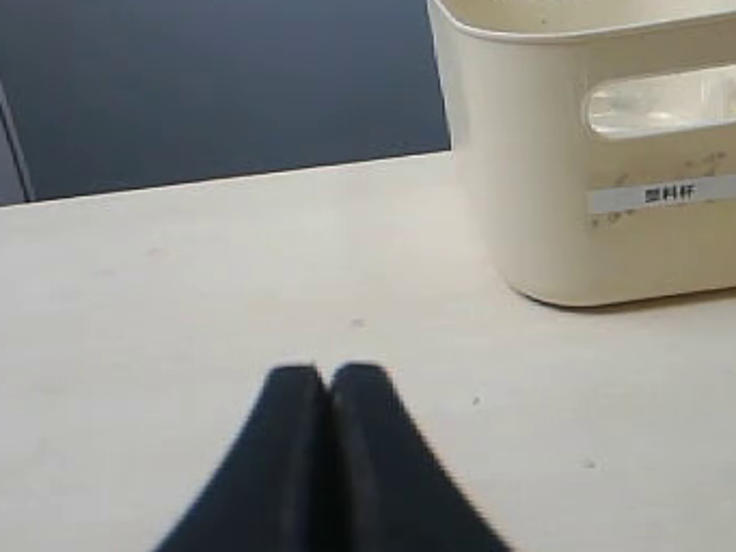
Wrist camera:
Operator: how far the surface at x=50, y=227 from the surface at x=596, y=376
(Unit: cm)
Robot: It's about 38.3cm.
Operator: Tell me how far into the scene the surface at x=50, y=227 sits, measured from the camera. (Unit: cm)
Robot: 70.0cm.
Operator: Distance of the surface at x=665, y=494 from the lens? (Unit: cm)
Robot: That's 42.7cm.
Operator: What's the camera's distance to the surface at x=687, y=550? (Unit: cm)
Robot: Roughly 40.2cm.
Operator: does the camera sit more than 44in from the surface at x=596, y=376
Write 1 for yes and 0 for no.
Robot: 0
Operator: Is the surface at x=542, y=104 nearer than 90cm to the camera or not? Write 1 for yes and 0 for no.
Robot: 1
